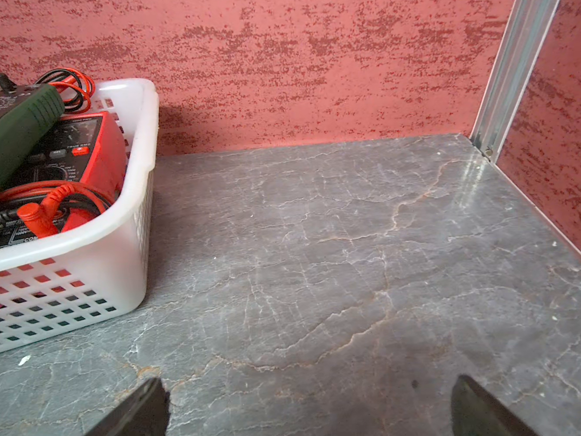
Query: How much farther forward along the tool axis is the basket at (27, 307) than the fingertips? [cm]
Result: Roughly 7.9 cm.
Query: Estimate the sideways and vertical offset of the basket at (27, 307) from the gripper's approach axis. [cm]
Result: Left 17.4 cm, down 3.5 cm.
